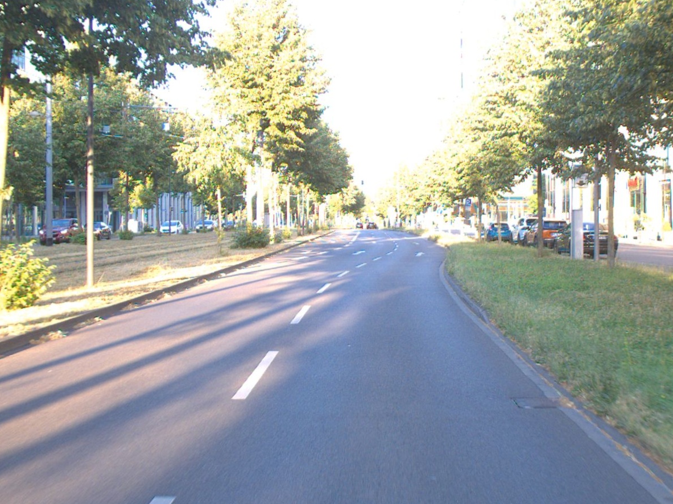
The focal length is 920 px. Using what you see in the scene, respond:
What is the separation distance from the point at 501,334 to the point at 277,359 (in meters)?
3.79

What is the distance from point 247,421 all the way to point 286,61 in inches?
1366

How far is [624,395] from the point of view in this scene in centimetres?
759

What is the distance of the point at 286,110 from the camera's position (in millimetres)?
40696

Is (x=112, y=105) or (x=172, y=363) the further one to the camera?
(x=112, y=105)

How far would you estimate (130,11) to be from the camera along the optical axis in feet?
50.2

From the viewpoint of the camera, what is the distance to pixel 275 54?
1624 inches

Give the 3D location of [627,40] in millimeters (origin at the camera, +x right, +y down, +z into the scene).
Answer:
(4172, -2901, 12855)

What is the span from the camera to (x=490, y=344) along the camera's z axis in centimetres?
1196

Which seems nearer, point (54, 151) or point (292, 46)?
point (292, 46)

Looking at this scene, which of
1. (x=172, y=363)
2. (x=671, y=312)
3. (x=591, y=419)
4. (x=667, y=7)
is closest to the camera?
(x=591, y=419)

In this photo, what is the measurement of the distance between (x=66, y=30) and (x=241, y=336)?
182 inches

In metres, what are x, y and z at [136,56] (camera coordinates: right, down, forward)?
(-3.38, -3.18, 15.79)

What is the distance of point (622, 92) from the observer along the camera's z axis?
51.1 ft

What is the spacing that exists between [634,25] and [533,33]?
19.5m

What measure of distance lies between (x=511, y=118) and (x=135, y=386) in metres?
24.0

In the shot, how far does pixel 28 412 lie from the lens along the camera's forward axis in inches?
304

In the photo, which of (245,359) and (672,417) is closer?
(672,417)

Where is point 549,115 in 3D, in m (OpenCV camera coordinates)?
(5.91, -3.64, 25.12)

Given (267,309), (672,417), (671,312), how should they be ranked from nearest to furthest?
1. (672,417)
2. (671,312)
3. (267,309)

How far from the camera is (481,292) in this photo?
681 inches

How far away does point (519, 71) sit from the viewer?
103 ft

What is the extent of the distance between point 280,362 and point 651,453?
16.7ft
